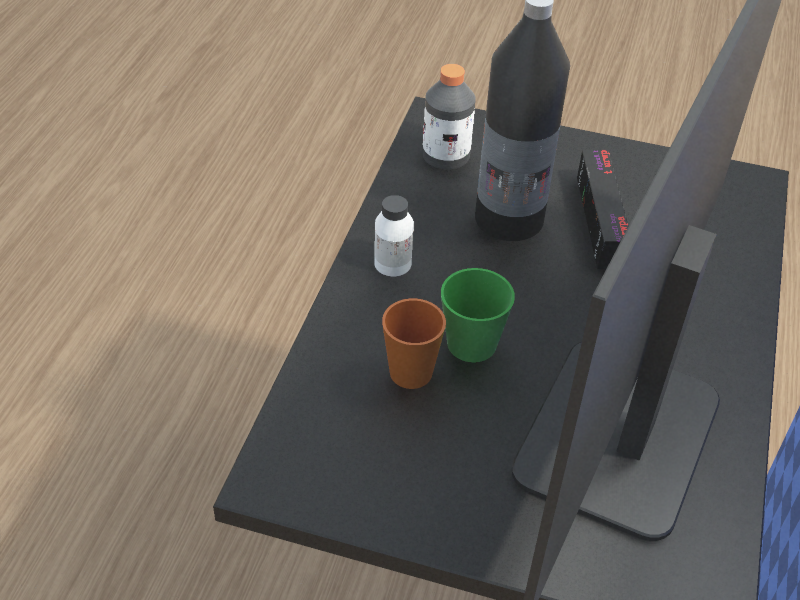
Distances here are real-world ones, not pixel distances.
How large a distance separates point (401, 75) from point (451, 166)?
5.950 feet

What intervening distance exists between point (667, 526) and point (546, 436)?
152 millimetres

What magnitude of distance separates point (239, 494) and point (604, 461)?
1.217ft

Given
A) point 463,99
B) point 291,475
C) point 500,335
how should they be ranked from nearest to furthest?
point 291,475 → point 500,335 → point 463,99

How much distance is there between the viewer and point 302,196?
280.1 cm

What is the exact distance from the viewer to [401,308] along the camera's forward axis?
1164mm

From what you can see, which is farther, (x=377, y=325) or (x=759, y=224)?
(x=759, y=224)

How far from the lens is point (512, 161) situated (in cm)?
126.4

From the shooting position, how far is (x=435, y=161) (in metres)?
1.442

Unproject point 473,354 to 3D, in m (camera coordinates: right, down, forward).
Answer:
(0.081, 0.060, 1.199)

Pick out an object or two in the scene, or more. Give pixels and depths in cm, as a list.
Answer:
- cup [412,328]: 118.6 cm

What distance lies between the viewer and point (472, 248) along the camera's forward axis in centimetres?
134.1

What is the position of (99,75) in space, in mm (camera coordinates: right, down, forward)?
(-869, -649, 3144)

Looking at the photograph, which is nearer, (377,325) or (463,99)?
(377,325)

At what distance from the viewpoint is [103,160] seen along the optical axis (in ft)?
9.439

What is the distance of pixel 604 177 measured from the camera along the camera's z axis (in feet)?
4.499

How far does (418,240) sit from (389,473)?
35.0 centimetres

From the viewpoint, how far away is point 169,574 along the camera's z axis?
6.688 feet
